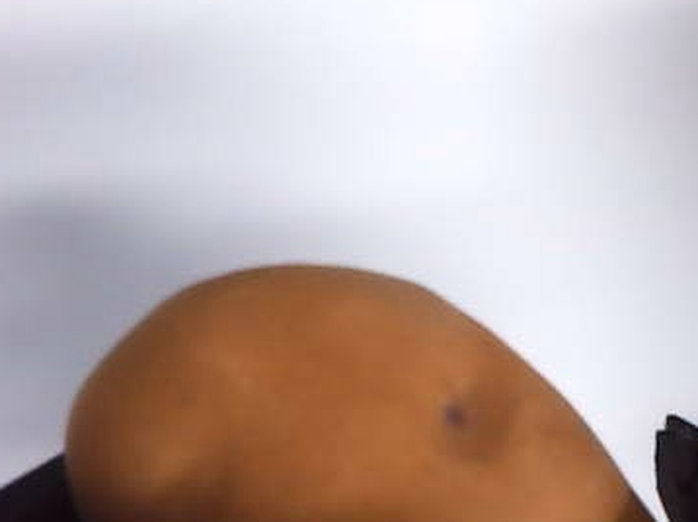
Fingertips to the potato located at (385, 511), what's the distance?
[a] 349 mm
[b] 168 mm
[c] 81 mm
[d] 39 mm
d
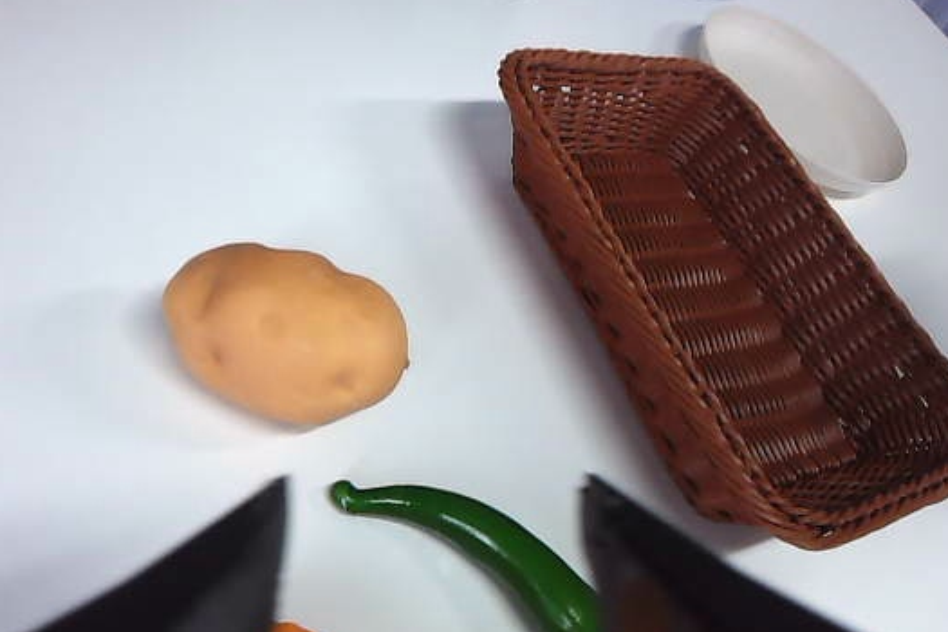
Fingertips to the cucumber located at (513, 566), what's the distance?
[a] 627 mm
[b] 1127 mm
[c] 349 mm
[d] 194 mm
d
